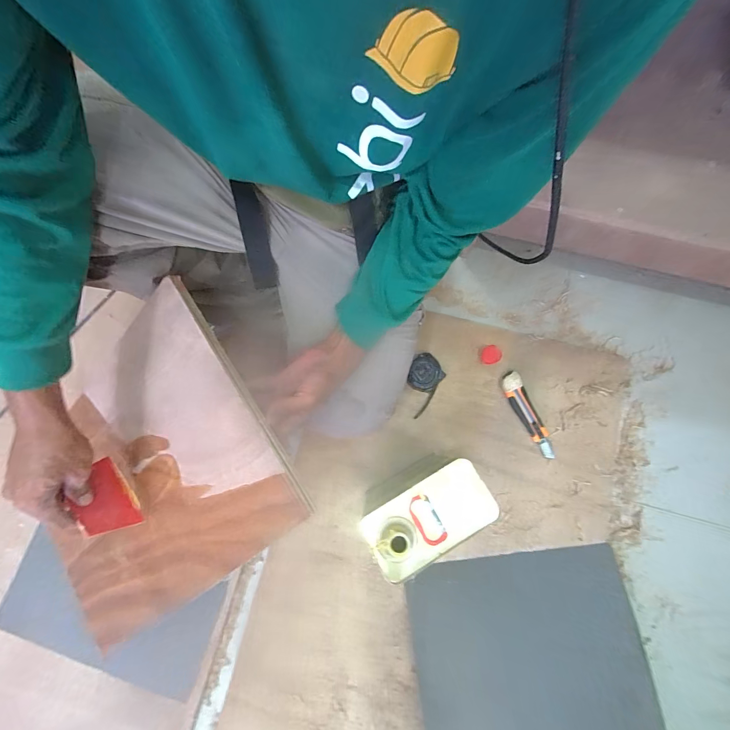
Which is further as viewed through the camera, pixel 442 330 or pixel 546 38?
pixel 442 330

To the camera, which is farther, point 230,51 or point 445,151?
point 445,151

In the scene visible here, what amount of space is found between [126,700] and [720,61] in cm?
153.9

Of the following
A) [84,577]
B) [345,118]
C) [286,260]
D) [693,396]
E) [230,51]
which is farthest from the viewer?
[693,396]

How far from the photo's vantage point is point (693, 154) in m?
0.61

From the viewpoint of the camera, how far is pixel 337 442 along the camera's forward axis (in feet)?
2.30

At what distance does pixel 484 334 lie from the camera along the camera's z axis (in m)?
0.74

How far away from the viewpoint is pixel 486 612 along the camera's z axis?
27.06 inches

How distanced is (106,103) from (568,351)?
838 millimetres

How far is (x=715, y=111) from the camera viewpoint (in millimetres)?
624

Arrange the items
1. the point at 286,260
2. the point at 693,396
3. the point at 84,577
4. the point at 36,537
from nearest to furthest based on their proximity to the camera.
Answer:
the point at 286,260 → the point at 84,577 → the point at 36,537 → the point at 693,396

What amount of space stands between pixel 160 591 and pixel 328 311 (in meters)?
0.48

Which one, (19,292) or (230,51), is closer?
(230,51)

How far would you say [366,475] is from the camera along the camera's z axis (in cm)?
68.7

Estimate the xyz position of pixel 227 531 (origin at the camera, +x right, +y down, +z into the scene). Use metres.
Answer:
(-0.177, 0.215, 0.446)

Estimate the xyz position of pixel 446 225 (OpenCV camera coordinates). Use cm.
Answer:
(9.1, -15.7, 38.9)

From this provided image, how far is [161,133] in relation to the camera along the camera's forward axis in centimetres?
39.1

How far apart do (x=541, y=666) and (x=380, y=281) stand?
2.421 feet

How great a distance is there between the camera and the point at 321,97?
26.6cm

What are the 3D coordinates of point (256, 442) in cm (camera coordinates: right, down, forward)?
(-13.2, 9.5, 42.3)

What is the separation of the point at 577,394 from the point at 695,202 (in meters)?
0.39

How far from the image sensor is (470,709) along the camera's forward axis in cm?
60.9

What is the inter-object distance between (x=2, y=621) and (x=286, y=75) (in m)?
0.95
